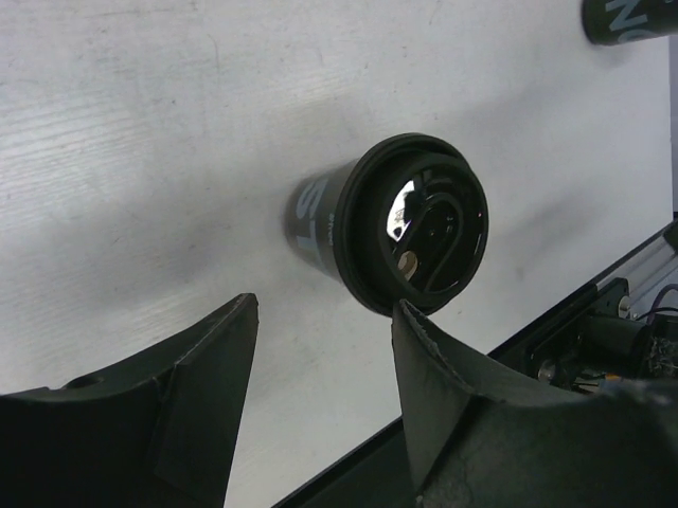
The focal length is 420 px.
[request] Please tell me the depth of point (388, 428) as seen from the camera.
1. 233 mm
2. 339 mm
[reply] 2
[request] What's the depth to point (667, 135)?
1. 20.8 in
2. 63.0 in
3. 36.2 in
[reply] 1
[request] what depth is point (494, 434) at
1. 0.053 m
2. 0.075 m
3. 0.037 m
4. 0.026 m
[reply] 1
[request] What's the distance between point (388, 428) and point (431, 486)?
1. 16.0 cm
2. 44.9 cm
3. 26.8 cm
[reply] 3
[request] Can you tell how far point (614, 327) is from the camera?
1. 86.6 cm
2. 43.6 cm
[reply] 2
